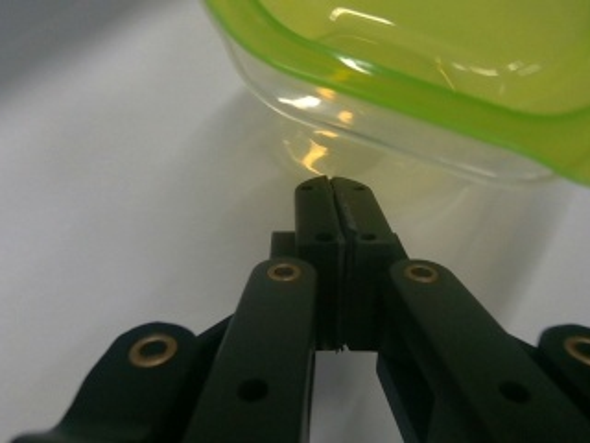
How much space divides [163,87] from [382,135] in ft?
0.24

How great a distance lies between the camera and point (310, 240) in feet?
0.28

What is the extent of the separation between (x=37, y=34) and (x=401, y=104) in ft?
0.40

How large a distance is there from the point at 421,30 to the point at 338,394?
139 millimetres

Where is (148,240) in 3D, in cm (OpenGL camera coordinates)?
(-4.0, -0.5, -11.1)

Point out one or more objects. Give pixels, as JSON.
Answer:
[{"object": "green-lidded container", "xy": [467, 83]}]

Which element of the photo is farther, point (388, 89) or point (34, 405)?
point (388, 89)

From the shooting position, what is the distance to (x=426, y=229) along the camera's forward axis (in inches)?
4.74

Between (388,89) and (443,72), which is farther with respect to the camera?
(443,72)

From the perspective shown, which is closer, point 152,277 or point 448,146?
point 152,277

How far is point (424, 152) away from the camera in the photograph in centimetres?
12.5

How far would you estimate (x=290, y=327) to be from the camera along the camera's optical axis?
0.06m

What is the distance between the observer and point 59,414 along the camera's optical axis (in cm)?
9.3

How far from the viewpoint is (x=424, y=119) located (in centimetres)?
13.2

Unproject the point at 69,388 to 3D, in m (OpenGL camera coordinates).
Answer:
(-0.054, -0.040, -0.095)

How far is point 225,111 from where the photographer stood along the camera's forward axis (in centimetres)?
13.1

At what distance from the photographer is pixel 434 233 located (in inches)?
4.80

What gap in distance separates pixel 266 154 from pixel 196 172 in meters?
0.02
